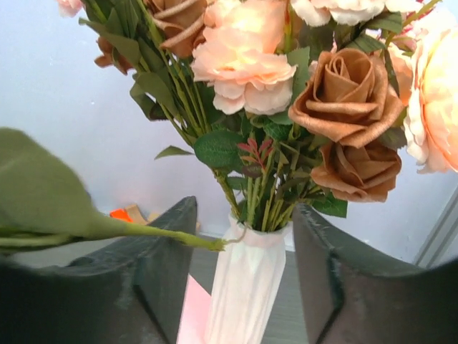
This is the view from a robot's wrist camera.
Query: In a mirrored copy of the camera image, which side of the white vase would the brown rose at pixel (347,107) appear on: right or left?
Result: Left.
Query: A scan reads the image's pixels row by row starting from the bottom. Which does it reach first, the brown rose at pixel (347,107) or the white vase?
Result: The white vase.
Query: If the brown rose at pixel (347,107) is going to bump into the white vase by moving sideways, it has to move which way in the picture, left or right?
Result: Left.
Query: Assuming the brown rose at pixel (347,107) and the white vase were identical in real size, which would cover more pixels, the brown rose at pixel (347,107) or the white vase?
Result: The brown rose.
Query: Under the rule 'ignore the brown rose at pixel (347,107) unless it is the nearer of it and the white vase to the lens', is the brown rose at pixel (347,107) ignored?
Result: No.
